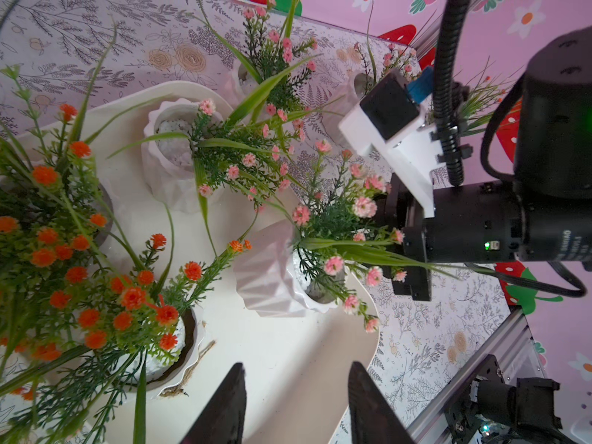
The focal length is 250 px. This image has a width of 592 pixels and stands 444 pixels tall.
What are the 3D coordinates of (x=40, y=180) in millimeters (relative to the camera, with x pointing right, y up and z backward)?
(-126, 19, -126)

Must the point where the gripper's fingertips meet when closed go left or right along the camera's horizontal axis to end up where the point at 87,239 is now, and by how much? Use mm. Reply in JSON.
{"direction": "left", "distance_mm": 117}

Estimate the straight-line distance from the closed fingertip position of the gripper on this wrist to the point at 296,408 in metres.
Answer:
0.250

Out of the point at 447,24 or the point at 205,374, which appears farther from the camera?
the point at 205,374

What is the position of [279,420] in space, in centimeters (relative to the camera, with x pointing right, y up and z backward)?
(-1.8, -21.9, -28.5)

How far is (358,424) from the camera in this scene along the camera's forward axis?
0.074 m

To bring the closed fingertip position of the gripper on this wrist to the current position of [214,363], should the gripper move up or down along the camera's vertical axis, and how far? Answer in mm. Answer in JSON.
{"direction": "down", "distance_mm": 95}

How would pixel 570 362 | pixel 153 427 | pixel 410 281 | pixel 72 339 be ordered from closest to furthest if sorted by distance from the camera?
pixel 72 339 < pixel 410 281 < pixel 153 427 < pixel 570 362

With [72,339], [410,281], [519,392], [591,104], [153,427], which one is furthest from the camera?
[519,392]

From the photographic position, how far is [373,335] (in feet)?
0.990

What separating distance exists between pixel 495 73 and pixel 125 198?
79.3cm

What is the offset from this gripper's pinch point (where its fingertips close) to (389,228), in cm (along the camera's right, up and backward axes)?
(6.5, 4.9, -8.3)

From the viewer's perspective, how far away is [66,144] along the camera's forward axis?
155mm

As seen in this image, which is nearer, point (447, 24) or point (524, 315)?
point (447, 24)

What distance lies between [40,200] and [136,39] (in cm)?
28.8

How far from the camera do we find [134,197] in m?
0.280

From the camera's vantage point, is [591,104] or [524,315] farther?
[524,315]

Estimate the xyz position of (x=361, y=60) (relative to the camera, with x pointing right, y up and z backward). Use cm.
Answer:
(14.3, 32.6, -54.6)

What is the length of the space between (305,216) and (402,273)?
3.03 inches

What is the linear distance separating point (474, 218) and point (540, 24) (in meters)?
0.655

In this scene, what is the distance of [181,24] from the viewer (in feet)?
1.202

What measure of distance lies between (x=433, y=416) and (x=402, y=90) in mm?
495

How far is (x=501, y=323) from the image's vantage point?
0.573 meters

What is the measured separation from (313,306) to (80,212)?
0.171m

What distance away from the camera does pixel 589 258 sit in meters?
0.136

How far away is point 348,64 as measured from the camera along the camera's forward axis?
520 millimetres

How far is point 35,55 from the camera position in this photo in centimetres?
27.6
